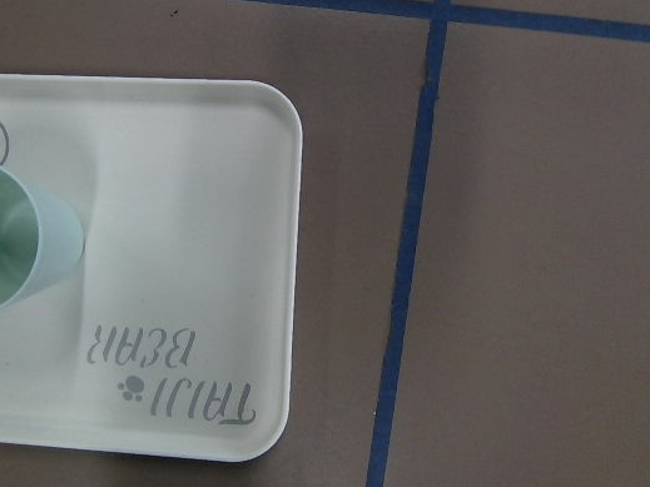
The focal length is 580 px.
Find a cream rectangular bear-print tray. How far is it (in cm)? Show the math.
Pixel: (213, 188)
Opposite edges: (66, 447), (76, 76)
Size in the image = sqrt((76 - 66)^2 + (447 - 76)^2) = 371 px
Physical size: about 22.5 cm
Distance = focal length * physical size / size in the image = 580 * 22.5 / 371 = 35.2 cm
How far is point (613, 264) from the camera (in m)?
0.333
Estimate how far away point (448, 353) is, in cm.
33.9
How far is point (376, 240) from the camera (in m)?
0.343
